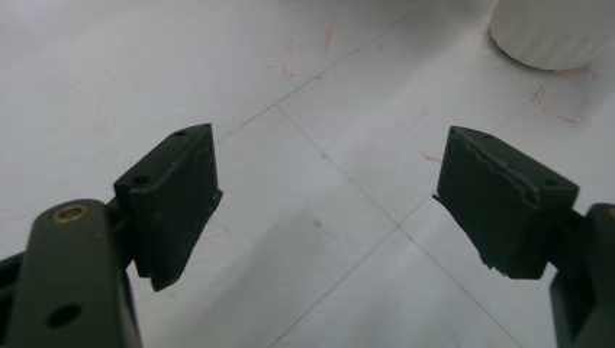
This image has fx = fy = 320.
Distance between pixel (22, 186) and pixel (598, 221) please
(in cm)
21.3 centimetres
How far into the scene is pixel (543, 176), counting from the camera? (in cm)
7.3 centimetres
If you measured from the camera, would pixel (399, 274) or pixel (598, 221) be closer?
pixel (598, 221)
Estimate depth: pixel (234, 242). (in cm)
13.7 centimetres
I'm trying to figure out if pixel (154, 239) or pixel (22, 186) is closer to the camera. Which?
pixel (154, 239)
